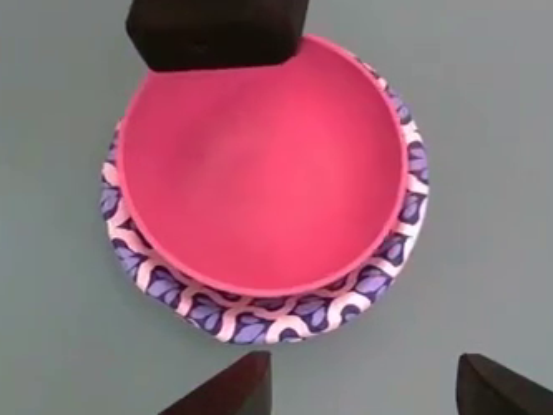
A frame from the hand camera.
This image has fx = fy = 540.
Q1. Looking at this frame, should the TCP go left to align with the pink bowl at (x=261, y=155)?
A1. yes

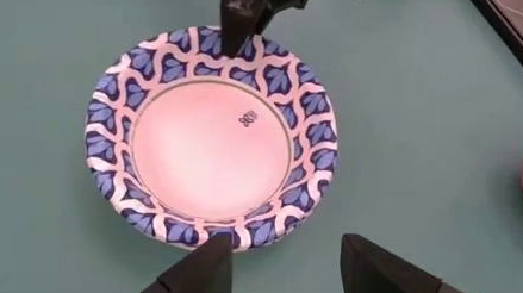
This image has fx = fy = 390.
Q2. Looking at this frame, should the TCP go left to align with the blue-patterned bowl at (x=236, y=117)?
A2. yes

